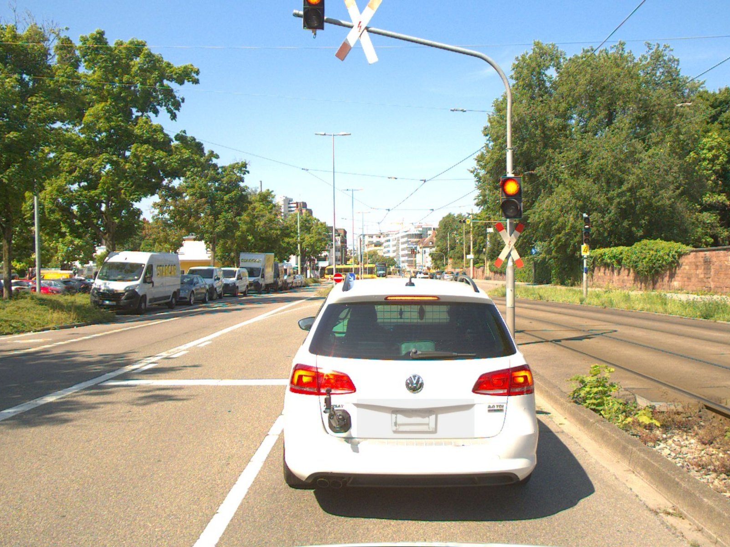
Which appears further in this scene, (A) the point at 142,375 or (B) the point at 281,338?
(B) the point at 281,338

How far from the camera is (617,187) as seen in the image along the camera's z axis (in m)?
50.2

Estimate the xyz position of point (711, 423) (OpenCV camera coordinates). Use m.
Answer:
(3.33, 1.37, 6.96)

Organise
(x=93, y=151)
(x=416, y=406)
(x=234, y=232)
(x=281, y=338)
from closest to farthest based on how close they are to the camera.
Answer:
(x=416, y=406) → (x=281, y=338) → (x=93, y=151) → (x=234, y=232)

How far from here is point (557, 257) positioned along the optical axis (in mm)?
54618

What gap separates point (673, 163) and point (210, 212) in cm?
3337

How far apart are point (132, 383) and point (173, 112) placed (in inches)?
1077

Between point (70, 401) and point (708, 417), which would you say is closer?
point (708, 417)

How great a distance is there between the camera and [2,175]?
76.2 feet

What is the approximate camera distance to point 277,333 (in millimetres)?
18287

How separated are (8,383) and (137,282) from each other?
2029 centimetres

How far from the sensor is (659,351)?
12.0 m

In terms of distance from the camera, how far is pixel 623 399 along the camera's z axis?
740cm

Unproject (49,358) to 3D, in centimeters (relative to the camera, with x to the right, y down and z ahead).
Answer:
(-579, 148, 1380)

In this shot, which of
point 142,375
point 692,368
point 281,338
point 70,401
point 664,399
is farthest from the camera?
point 281,338

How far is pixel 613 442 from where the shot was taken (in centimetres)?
631

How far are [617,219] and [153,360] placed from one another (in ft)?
143

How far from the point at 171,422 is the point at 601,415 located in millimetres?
4264

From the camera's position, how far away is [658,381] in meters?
8.99

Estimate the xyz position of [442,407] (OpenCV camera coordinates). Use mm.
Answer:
(467, 768, 4426)

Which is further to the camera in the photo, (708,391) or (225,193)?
(225,193)

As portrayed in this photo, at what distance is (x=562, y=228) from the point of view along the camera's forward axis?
170ft

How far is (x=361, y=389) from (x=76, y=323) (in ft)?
71.2
